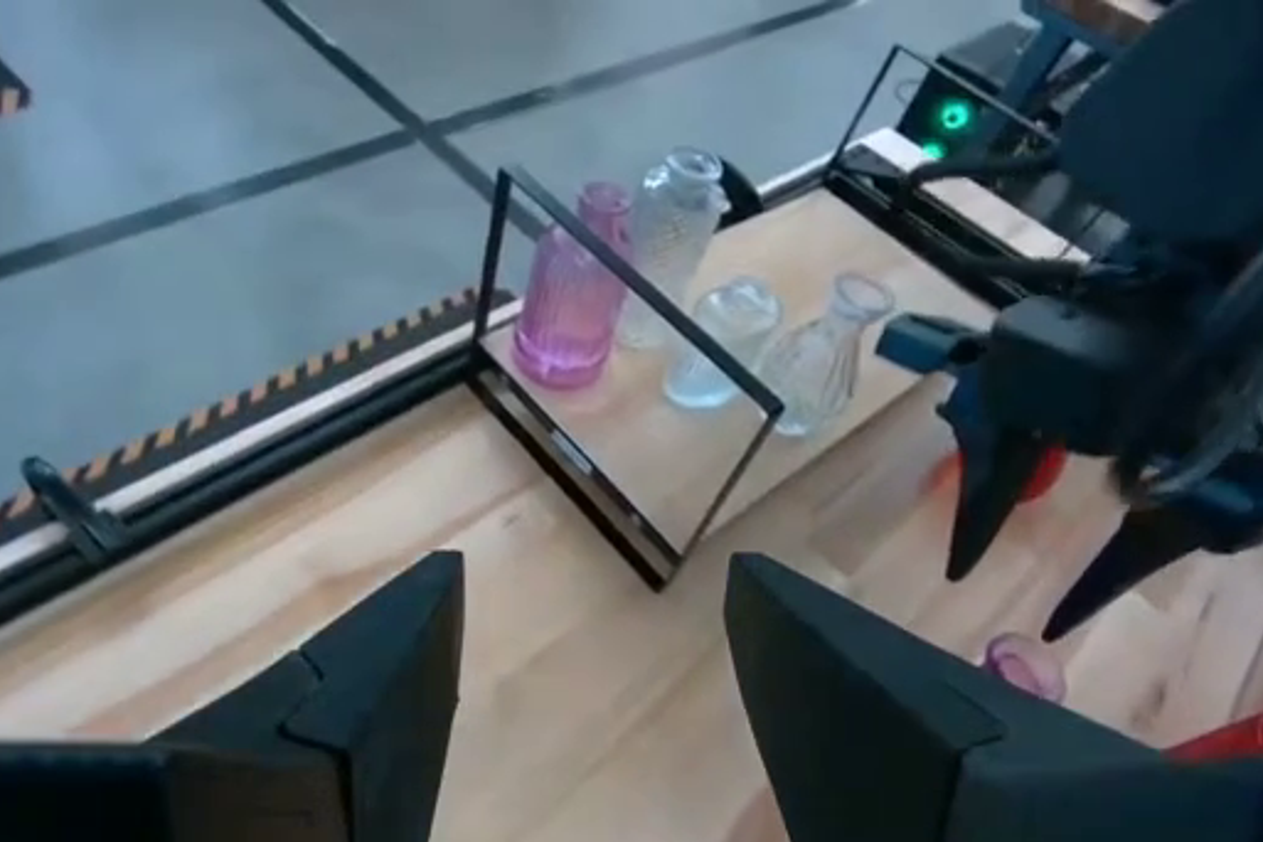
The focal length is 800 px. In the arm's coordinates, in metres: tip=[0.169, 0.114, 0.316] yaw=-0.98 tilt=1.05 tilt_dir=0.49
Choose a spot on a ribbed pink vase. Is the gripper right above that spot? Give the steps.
Ribbed pink vase: at (565, 333)
Going straight down, the gripper lands: below the image
Offset right in the image ≈ 0.048 m
Offset up in the image ≈ 0.314 m
Image right, in the arm's axes = (cos(yaw), sin(yaw)) = (cos(-0.98), sin(-0.98)) = (0.557, -0.830)
Image up, in the arm's axes = (-sin(yaw), cos(yaw)) = (0.830, 0.557)
Move = offset right * image right + offset up * image up = 0.048 * (0.557, -0.830) + 0.314 * (0.830, 0.557) = (0.287, 0.135) m
Target = tip + move = (0.169, 0.114) + (0.287, 0.135) = (0.456, 0.249) m
Length of the move = sqrt(0.287^2 + 0.135^2) = 0.317 m
Lined up (within 0.02 m)? 0.317 >= 0.02, so no
